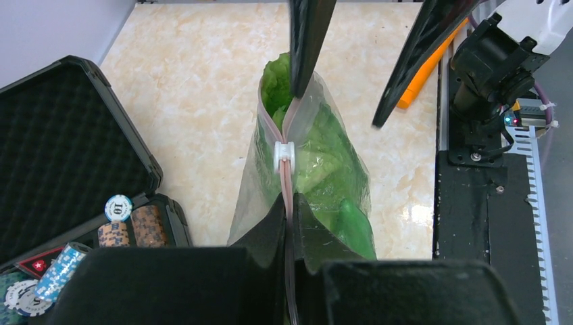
**In this image, which is closer: the surface at (455, 231) or the surface at (204, 192)? Answer in JSON.**
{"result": "surface at (455, 231)"}

**Tell me how far into the scene the surface at (519, 59) sits, measured from the camera. [cm] Answer in JSON.**
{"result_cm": 31}

**Of the surface at (57, 184) and the surface at (15, 66), which sits deeper in the scene? Answer in JSON.**
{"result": "surface at (15, 66)"}

**How far off is the surface at (339, 93) from whoever took this picture? [cm] Answer in JSON.**
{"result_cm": 51}

